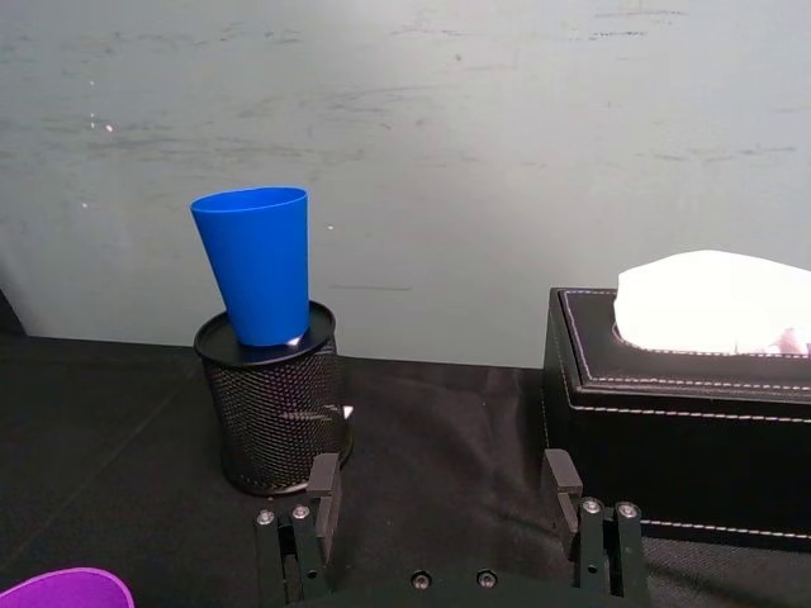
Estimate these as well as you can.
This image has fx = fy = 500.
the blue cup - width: 2.0 inches.
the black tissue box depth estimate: 9.4 inches.
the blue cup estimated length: 3.7 inches.
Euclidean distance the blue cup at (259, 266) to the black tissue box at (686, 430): 9.0 inches.
